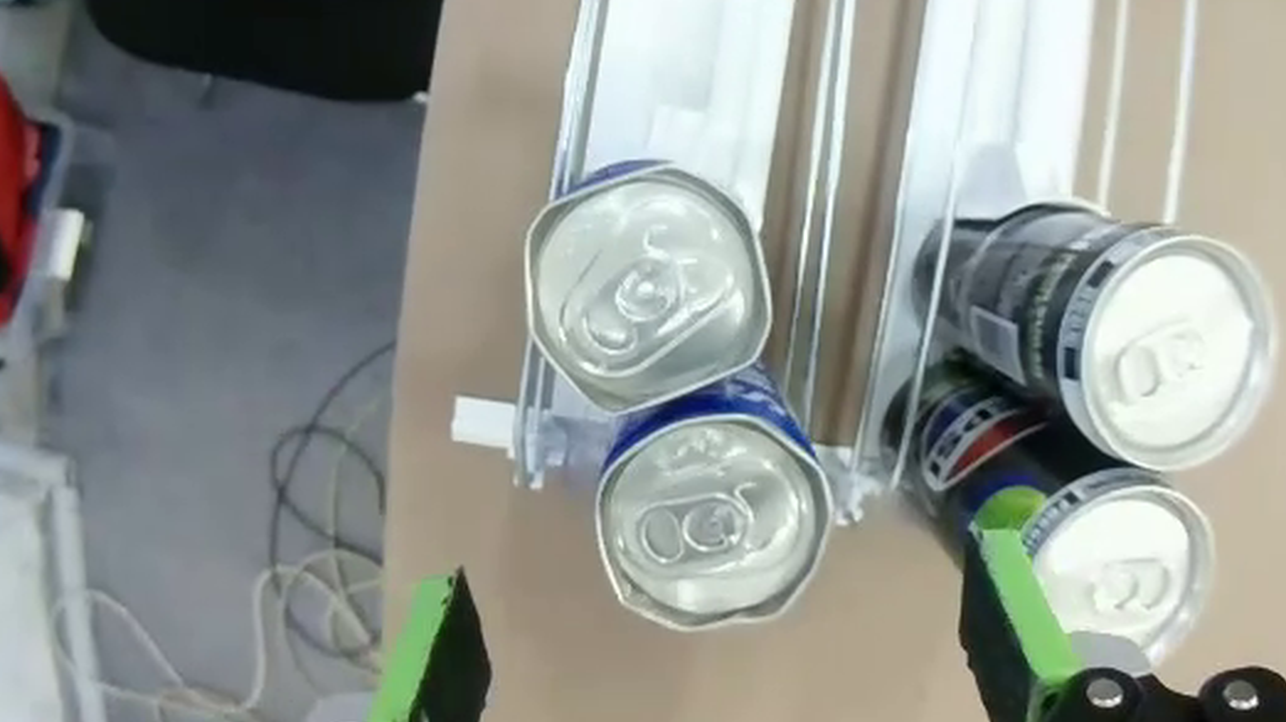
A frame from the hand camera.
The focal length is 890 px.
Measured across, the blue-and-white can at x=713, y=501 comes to 5 centimeters.
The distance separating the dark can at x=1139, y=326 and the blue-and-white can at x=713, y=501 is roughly 10 centimeters.
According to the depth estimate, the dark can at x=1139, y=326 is 18 centimeters from the camera.
